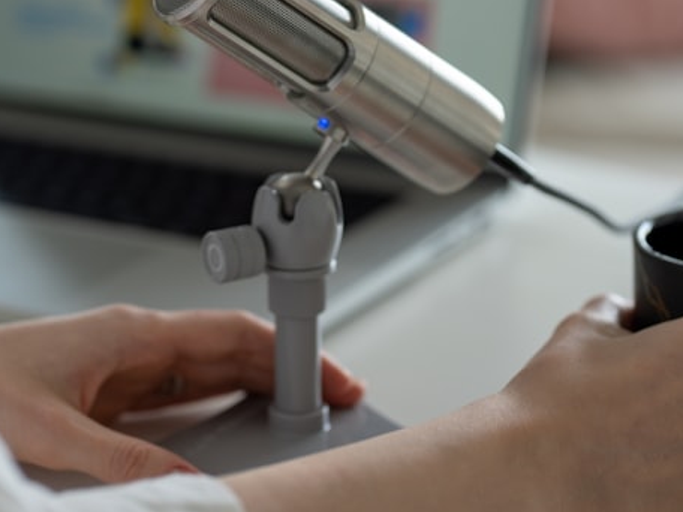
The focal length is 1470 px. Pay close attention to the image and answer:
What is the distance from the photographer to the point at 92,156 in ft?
3.33

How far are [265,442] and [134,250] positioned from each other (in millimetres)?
261

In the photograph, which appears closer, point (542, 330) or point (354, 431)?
point (354, 431)

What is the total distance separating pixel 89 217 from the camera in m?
0.90

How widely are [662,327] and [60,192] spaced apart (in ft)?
1.59

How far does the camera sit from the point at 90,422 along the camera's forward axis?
0.58 m

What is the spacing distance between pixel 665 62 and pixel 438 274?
1.19m

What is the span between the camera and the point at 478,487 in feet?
1.72

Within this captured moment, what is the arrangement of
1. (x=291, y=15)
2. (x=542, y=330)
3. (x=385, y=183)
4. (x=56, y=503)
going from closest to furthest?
(x=56, y=503)
(x=291, y=15)
(x=542, y=330)
(x=385, y=183)

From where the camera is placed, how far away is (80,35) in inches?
41.4

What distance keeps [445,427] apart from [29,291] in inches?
12.4

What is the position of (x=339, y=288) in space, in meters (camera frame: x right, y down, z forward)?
(0.00, 0.02, 0.77)

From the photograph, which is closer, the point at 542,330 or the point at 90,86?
the point at 542,330

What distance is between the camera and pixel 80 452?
571mm

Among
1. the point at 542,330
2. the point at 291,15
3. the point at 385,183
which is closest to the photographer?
the point at 291,15

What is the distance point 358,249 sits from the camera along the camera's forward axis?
2.70 feet

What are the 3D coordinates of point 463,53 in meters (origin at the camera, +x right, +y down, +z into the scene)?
(0.08, -0.13, 0.93)

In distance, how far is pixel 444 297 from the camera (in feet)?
2.63

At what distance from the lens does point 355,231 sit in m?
0.85

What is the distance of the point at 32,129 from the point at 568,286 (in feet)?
1.46

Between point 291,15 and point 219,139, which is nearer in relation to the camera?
point 291,15

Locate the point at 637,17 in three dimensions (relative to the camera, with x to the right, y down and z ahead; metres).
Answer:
(0.38, -0.31, 1.91)

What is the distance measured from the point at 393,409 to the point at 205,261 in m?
0.14
